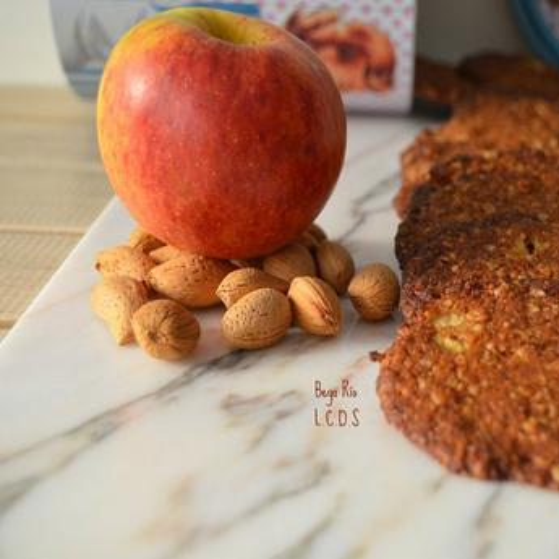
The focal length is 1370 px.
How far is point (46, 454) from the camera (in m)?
0.39
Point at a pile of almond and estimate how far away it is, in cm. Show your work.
Position in the image: (243, 289)
Edges: (91, 298), (396, 289)
Span in the image = √((396 − 91)² + (298 − 289)²) = 305 px
Actual span ≈ 9.8 cm
Distance from the camera = focal length × actual span ÷ span in the image = 1370 × 9.8 ÷ 305 = 44.0 cm
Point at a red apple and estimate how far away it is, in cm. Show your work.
Position in the image: (221, 132)
Edges: (127, 34), (308, 222)
Span in the image = √((308 − 127)² + (222 − 34)²) = 261 px
Actual span ≈ 8.2 cm
Distance from the camera = focal length × actual span ÷ span in the image = 1370 × 8.2 ÷ 261 = 43.0 cm
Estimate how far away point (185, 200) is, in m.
0.43
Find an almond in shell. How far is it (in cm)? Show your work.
Position in the image: (190, 279)
Edges: (148, 281), (234, 268)
Span in the image = √((234 − 148)² + (281 − 268)²) = 87 px
Actual span ≈ 2.8 cm
Distance from the camera = focal length × actual span ÷ span in the image = 1370 × 2.8 ÷ 87 = 44.1 cm
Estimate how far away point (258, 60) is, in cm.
42.5
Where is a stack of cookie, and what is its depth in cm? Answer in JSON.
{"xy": [540, 295], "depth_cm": 42.3}
